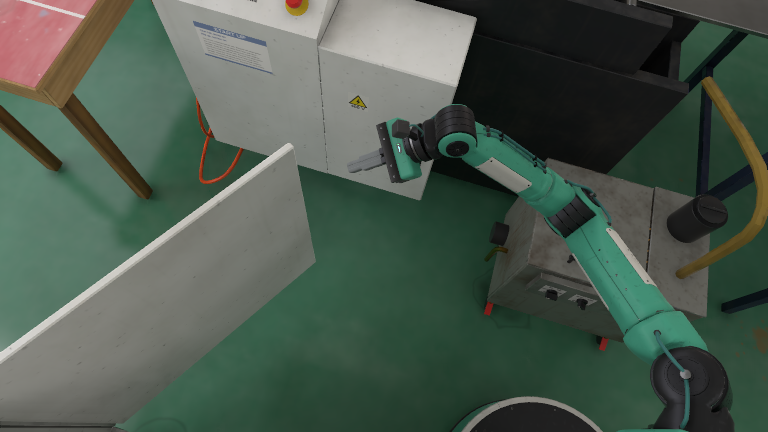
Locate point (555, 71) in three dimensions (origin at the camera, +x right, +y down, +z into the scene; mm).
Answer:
(482, -406, 1426)

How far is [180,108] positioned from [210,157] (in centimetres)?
28.5

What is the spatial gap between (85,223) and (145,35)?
93.8 cm

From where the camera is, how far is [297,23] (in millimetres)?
1235

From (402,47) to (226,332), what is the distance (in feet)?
3.31

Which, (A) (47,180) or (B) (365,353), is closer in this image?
(B) (365,353)

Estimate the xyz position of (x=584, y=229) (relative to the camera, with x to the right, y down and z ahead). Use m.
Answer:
(0.410, 0.028, 1.038)

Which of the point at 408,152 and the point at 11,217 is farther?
the point at 11,217

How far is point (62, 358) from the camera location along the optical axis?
0.98 meters

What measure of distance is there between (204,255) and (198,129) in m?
1.23

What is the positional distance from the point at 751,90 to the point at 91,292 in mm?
2865

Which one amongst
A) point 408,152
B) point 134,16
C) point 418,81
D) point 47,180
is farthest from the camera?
point 134,16

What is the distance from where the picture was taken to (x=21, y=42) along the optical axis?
1.31 m

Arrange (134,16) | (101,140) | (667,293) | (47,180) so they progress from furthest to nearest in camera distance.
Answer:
(134,16)
(47,180)
(101,140)
(667,293)

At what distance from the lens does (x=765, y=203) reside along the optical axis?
1.16m

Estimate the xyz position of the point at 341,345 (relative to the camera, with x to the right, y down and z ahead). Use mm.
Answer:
(-156, 475, 1861)

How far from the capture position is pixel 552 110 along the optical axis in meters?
1.57

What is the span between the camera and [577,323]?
174.9 centimetres

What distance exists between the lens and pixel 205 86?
1581mm

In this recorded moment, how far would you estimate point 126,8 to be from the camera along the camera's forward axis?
1534 millimetres

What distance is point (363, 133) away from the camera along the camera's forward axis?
5.111 ft

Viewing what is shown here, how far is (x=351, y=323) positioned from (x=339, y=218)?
0.43 meters

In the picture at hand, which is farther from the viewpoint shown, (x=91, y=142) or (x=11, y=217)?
(x=11, y=217)
